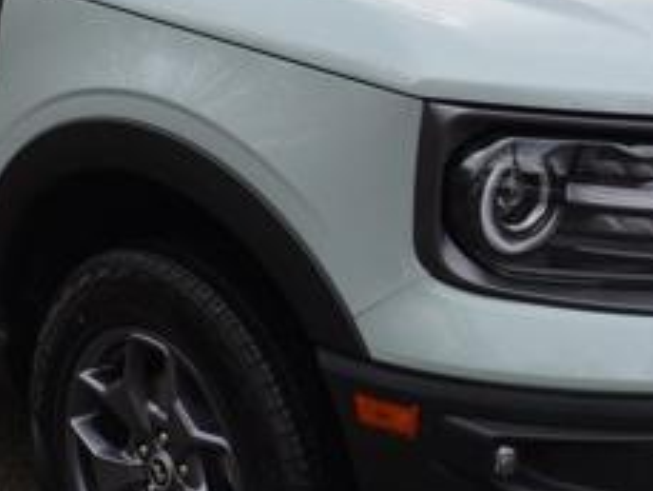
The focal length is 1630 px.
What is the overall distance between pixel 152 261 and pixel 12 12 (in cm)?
59

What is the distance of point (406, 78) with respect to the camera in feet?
7.82

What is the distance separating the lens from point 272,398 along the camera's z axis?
262cm

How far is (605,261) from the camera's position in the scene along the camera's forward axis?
2.42 m

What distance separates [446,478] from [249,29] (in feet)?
2.55

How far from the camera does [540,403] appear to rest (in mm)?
2353

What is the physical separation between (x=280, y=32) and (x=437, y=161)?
373mm

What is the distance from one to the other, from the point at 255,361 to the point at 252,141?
0.36 m

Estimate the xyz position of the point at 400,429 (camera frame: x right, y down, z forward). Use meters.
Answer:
(0.11, 0.27, 2.43)

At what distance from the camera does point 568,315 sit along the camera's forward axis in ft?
7.78

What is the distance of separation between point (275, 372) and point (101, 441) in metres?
0.59

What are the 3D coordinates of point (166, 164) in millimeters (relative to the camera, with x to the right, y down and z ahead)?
(-267, -136, 2708)

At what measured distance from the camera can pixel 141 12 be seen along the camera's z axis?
110 inches

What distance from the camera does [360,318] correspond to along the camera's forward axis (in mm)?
2463

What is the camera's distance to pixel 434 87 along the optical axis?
2.36m

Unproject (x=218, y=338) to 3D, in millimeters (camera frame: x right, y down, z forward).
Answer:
(-178, 152, 2683)

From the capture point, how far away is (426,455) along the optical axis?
2422 mm
